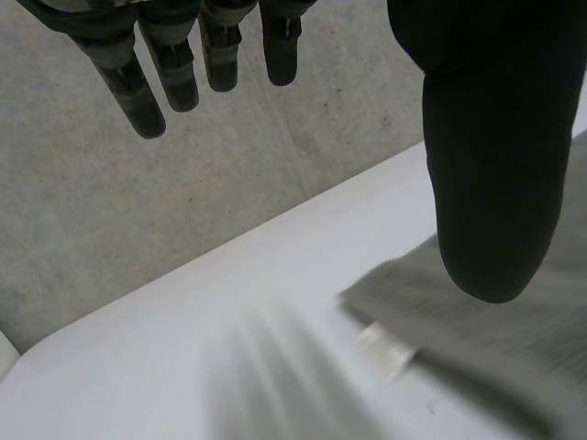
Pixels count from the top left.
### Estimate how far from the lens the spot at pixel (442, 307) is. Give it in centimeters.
27.0

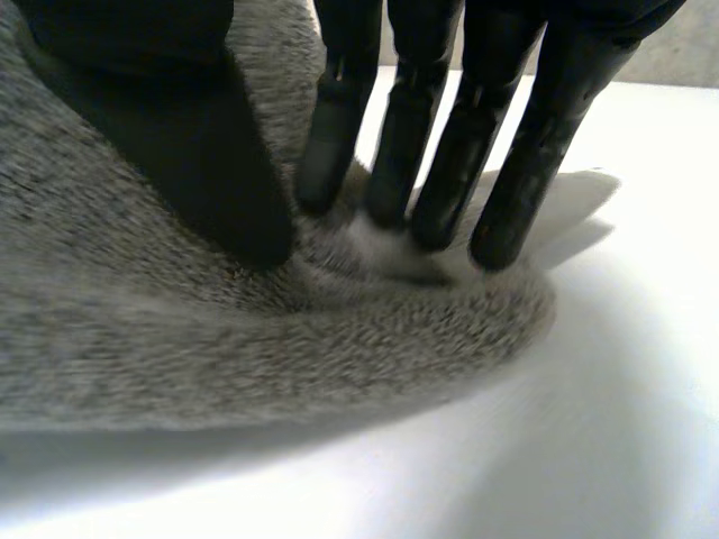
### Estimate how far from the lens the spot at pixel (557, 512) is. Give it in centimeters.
9.3

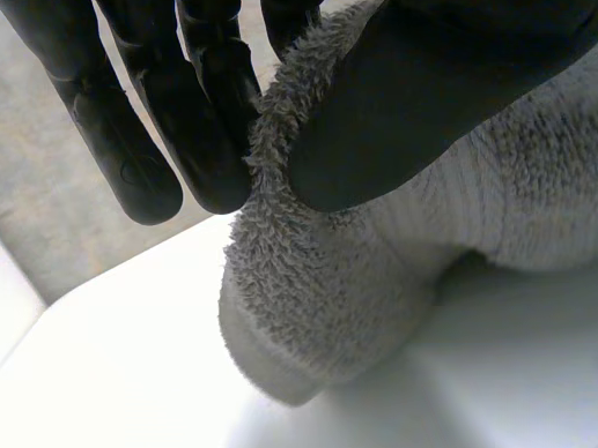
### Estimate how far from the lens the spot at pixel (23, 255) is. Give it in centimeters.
61.2

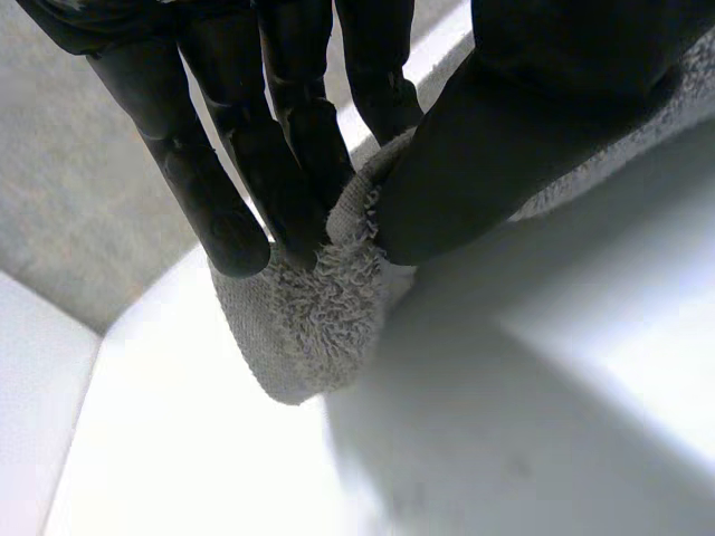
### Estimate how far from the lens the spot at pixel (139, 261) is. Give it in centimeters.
64.6

